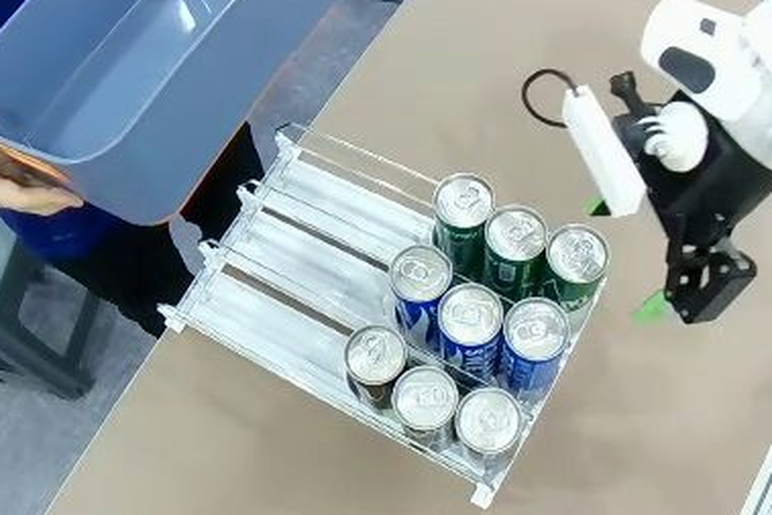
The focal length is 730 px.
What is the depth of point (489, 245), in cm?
57.7
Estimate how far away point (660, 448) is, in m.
0.634
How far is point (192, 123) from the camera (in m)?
0.481
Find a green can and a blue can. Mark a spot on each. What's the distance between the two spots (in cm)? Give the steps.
Green can: at (514, 231), depth ≈ 57.7 cm
Blue can: at (469, 308), depth ≈ 56.3 cm
Difference in the image plane ≈ 7.6 cm
Depth difference = 57.7 - 56.3 = 1.4 cm
Total distance = √(difference in the image plane² + depth difference²) = √(7.6² + 1.4²) = 7.7 cm
